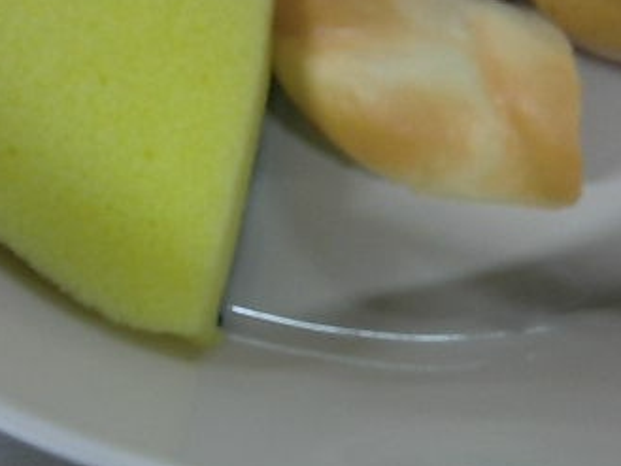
Where in the image can you see a sponge? (63, 125)
